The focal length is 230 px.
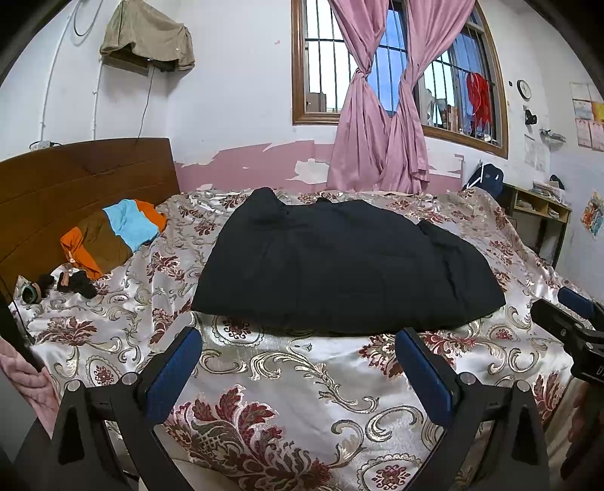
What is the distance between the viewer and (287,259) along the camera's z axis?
0.328m

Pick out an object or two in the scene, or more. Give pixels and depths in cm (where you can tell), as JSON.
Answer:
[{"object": "bed", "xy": [302, 377], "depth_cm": 28.7}, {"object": "black garment", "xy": [339, 272], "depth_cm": 31.6}, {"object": "headboard", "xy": [75, 189]}, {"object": "barred window", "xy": [396, 71]}]

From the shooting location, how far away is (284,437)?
0.195m

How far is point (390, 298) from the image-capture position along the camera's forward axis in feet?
1.015

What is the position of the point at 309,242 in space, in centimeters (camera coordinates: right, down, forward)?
(1.6, -3.2, 35.2)

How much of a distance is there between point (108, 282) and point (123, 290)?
9.6 cm

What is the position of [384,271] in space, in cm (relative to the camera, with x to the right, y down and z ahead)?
(12.3, 1.2, 31.9)

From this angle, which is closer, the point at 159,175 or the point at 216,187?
the point at 159,175

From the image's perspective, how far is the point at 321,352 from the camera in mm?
327

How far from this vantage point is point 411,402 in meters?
0.231

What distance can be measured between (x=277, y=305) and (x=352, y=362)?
137mm

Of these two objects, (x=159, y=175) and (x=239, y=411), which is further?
(x=159, y=175)

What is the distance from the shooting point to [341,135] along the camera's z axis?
4.229ft

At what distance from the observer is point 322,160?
139.8 centimetres

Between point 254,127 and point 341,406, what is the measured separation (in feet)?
5.073

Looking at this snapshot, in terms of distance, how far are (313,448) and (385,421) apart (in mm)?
93

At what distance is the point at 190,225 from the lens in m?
0.970

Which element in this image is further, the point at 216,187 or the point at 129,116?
the point at 216,187
